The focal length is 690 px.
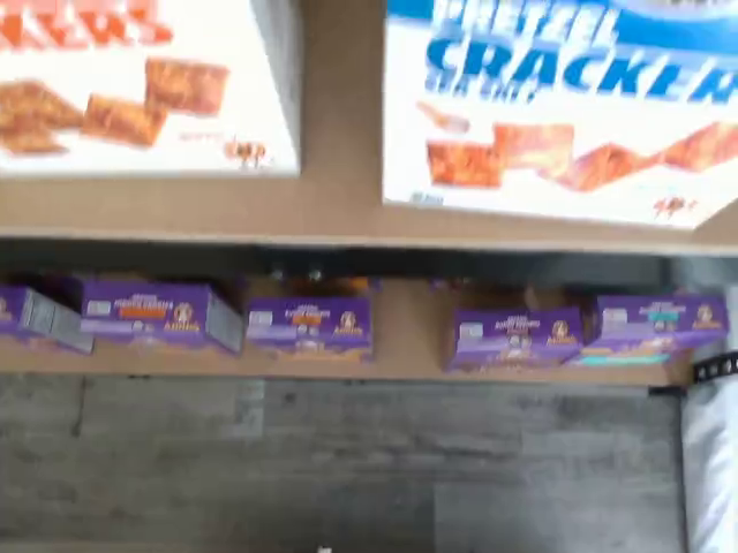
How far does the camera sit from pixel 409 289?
98.4 cm

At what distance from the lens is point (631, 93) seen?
0.214m

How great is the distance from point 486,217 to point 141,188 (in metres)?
0.161

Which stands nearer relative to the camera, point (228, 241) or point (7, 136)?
point (7, 136)

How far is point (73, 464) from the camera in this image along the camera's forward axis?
1024 millimetres

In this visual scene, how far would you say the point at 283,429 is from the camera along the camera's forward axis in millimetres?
1026

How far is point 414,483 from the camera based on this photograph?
1.003m

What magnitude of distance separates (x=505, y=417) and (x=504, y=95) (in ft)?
2.791

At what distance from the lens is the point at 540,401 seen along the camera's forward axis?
3.356 feet

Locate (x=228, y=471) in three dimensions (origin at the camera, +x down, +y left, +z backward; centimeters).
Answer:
(26.6, 21.8, -101.5)

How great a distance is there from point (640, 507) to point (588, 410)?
14.8 centimetres

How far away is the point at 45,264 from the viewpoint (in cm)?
37.1

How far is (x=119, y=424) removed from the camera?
1035mm

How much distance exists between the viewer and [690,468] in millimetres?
974

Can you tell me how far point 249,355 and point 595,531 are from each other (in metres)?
0.545

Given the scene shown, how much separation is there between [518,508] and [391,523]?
18.1cm

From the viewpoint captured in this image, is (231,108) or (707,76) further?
(231,108)

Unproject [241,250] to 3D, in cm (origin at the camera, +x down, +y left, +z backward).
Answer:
(-1.9, 6.9, -35.0)

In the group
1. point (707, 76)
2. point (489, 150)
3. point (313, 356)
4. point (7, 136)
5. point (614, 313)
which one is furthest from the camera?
point (313, 356)

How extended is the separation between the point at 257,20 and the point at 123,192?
0.142 m

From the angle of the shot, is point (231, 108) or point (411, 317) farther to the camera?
point (411, 317)

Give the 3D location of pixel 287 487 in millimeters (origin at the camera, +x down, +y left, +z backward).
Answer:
(287, 132, -1007)

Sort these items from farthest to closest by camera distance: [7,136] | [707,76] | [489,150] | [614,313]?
1. [614,313]
2. [7,136]
3. [489,150]
4. [707,76]
